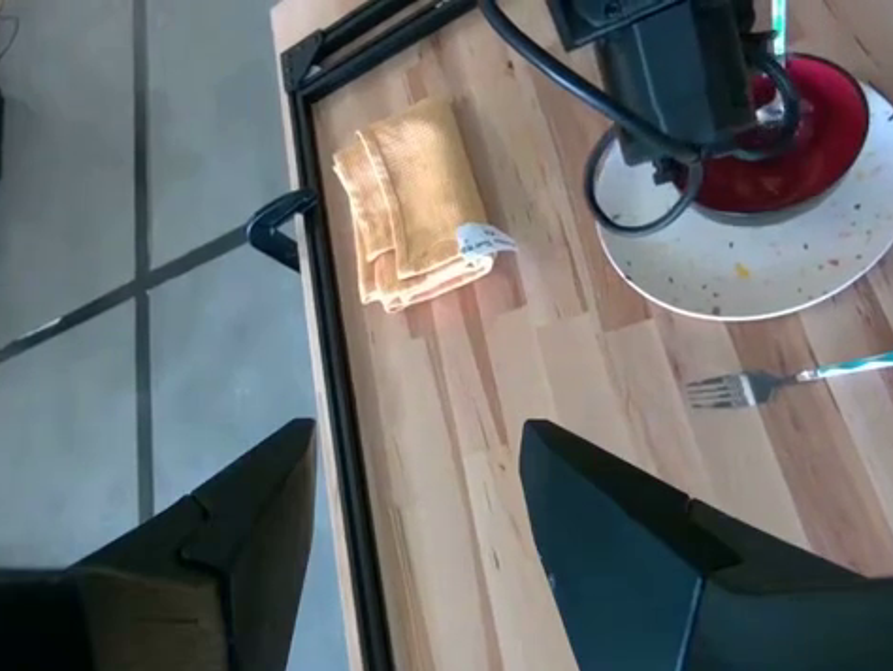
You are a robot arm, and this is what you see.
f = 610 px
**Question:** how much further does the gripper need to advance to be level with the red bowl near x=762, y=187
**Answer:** 311 millimeters

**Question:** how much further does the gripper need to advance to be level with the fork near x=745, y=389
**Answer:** 294 millimeters

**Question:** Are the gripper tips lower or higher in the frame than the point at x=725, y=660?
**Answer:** higher

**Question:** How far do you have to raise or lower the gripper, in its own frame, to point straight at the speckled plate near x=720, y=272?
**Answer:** down by 48 millimeters

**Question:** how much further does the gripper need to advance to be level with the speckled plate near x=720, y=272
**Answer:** 347 millimeters

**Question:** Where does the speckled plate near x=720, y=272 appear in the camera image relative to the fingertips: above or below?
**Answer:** above

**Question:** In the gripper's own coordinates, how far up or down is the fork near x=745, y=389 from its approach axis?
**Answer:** down by 119 millimeters

